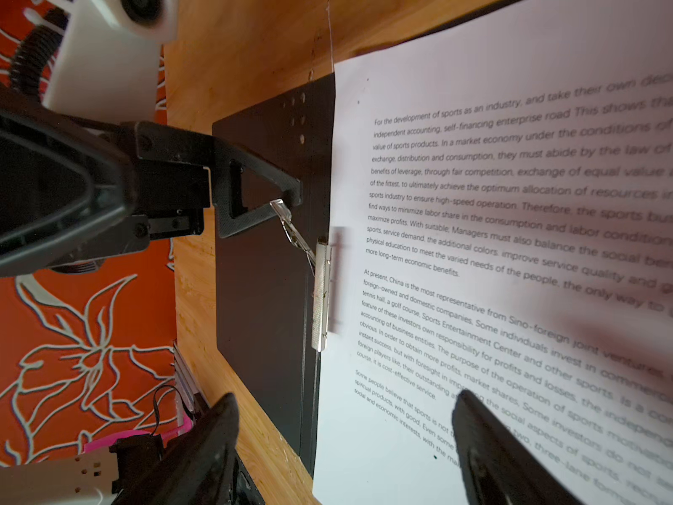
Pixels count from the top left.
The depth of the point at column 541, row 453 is 4.6 in.
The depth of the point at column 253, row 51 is 11.3 in.
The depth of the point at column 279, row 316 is 11.1 in.
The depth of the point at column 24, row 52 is 5.8 in.
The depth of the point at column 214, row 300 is 17.4 in.
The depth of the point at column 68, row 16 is 6.0 in.
